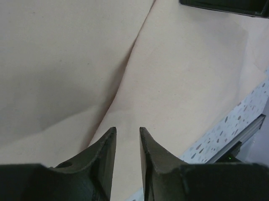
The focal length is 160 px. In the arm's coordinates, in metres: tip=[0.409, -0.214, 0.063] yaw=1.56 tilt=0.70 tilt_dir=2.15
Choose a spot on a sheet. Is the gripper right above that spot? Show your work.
Sheet: pixel (180, 75)
Where the gripper would land: (105, 108)
Error right in the picture ≈ 0.118 m
Error up in the picture ≈ 0.017 m
Picture right, in the arm's axes = (cos(yaw), sin(yaw)) = (cos(1.56), sin(1.56)) = (0.011, 1.000)
Picture up, in the arm's axes = (-sin(yaw), cos(yaw)) = (-1.000, 0.011)
Move = error right × picture right + error up × picture up = 0.118 × (0.011, 1.000) + 0.017 × (-1.000, 0.011) = (-0.016, 0.118) m
Goal = tip + move = (0.409, -0.214) + (-0.016, 0.118) = (0.393, -0.096) m
Distance to move = √((-0.016)² + 0.118²) = 0.119 m
Lined up (within 0.02 m)? 0.119 ≥ 0.02, so no
